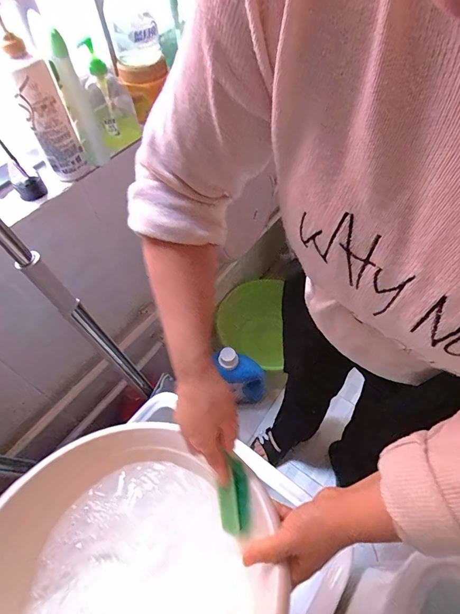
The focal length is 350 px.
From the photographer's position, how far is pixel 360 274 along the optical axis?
0.271 metres

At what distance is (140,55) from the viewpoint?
599mm

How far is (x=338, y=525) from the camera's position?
328mm

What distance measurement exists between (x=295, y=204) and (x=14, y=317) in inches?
25.74

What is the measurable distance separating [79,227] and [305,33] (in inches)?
23.56

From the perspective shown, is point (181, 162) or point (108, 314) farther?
point (108, 314)

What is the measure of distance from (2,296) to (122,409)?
1.440 ft

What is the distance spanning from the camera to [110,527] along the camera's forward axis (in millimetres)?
445

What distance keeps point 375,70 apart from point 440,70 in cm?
3.1

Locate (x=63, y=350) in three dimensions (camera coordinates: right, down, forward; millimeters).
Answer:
(-407, 106, 856)

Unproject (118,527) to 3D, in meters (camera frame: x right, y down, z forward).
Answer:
(-0.143, 0.281, 0.446)

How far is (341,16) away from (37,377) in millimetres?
881

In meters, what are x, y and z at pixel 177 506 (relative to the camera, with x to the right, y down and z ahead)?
(-0.070, 0.266, 0.466)

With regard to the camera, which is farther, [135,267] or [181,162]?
[135,267]

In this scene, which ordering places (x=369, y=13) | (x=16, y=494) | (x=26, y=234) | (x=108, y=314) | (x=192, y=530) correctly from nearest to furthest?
(x=369, y=13)
(x=16, y=494)
(x=192, y=530)
(x=26, y=234)
(x=108, y=314)

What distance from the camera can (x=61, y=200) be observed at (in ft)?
1.997

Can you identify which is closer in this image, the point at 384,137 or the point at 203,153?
the point at 384,137

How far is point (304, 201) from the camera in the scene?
269mm

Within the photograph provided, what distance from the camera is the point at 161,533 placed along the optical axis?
1.474 ft

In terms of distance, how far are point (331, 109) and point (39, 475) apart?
47.2 cm

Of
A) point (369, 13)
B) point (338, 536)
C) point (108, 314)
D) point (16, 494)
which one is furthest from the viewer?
point (108, 314)

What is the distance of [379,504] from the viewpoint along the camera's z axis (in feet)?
1.038

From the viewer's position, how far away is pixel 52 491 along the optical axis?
0.422 meters
